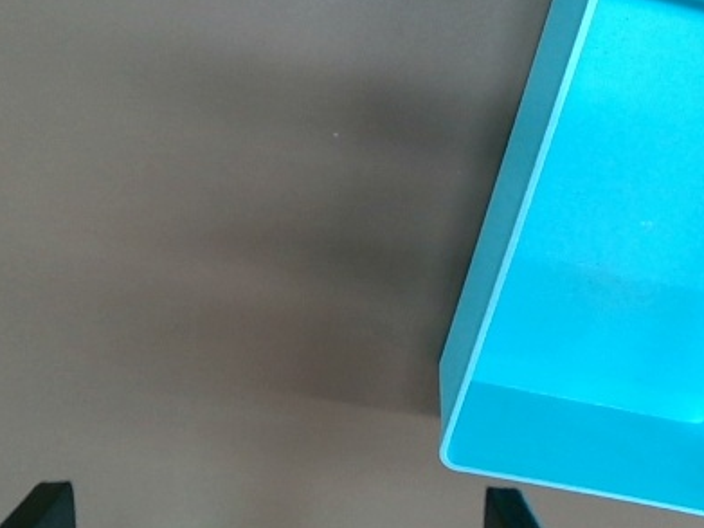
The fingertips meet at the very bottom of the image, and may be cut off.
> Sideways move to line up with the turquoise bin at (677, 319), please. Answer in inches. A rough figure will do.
Right by 11 in.
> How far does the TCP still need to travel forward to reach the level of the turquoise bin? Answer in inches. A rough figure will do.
About 14 in.
